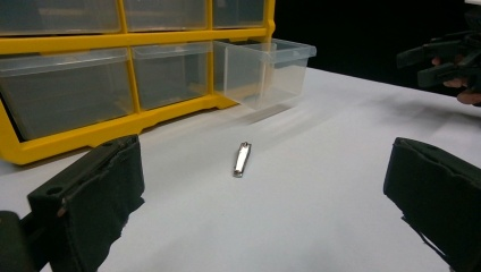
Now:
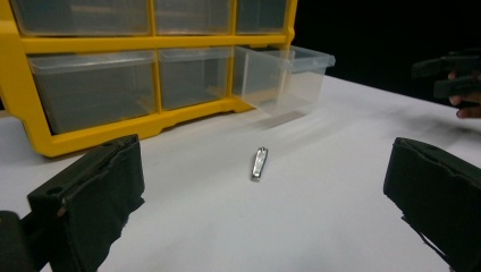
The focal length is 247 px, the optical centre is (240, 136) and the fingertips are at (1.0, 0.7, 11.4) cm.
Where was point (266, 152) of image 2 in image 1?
[249, 147]
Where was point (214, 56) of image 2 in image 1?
[192, 51]
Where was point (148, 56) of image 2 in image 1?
[121, 54]
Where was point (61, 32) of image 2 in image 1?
[24, 31]
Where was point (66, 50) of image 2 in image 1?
[29, 50]
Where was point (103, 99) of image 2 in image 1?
[77, 101]
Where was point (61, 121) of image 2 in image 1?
[32, 127]
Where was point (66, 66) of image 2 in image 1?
[30, 67]
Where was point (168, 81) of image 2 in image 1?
[146, 80]
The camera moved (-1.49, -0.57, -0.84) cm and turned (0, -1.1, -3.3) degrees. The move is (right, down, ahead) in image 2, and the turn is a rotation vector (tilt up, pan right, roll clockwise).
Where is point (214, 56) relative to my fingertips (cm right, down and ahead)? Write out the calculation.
Match in image 1: (192, 51)
Lens distortion: small
Without the rotation = (192, 51) rotated by (0, 1.1, 3.3) degrees = (202, 49)
Disparity in x = 202 - 214 = -12 px
Pixels from centre = 202 - 240 = -38 px
Depth = (focal length · move right - pixels from centre · move ahead) / disparity = (247 · (-1.49) - (-38) · (-0.84)) / (-12) = (-368.03 - 31.92) / (-12) = -399.95 / (-12) = 33.3 cm
Right of the camera = (x - centre x) · depth / focal length = (214 - 240) · 33.3 / 247 = -3.5 cm
Down from the camera = (y - centre y) · depth / focal length = (56 - 136) · 33.3 / 247 = -10.8 cm
From the fingertips = (right, down, depth) - fingertips = (-3.5, -10.8, 33.3) - (1.0, 0.7, 11.4) = (-4.5, -11.5, 21.9) cm
If I closed now, would that point be between the fingertips? no
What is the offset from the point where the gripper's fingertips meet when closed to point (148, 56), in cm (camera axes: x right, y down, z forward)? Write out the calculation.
Match in image 1: (121, 54)
Lens distortion: small
Without the rotation = (121, 54) rotated by (0, 1.1, 3.3) degrees = (132, 48)
Disparity in x = 132 - 148 = -16 px
Pixels from centre = 132 - 240 = -108 px
Depth = (focal length · move right - pixels from centre · move ahead) / disparity = (247 · (-1.49) - (-108) · (-0.84)) / (-16) = (-368.03 - 90.72) / (-16) = -458.75 / (-16) = 28.7 cm
Right of the camera ≈ -10.8 cm
Down from the camera ≈ -9.4 cm
From the fingertips = (right, down, depth) - fingertips = (-10.8, -9.4, 28.7) - (1.0, 0.7, 11.4) = (-11.8, -10.1, 17.3) cm
If I closed now, would that point be between the fingertips? no
